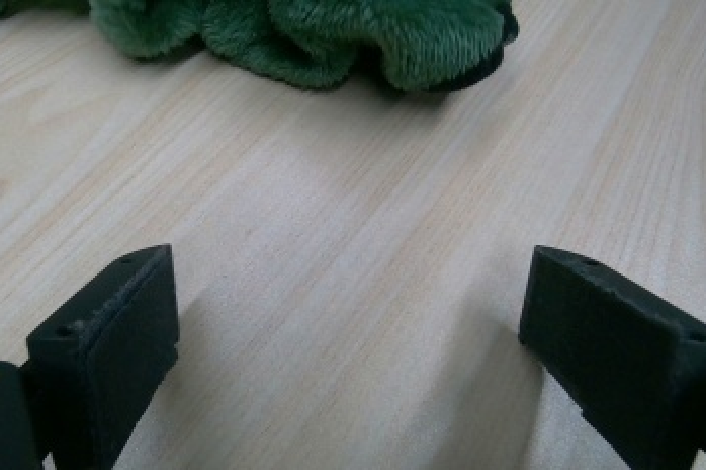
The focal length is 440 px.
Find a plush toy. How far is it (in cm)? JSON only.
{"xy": [298, 41], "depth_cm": 12.7}
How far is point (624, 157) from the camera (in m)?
0.13
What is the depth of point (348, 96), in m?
0.14
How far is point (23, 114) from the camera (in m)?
0.14
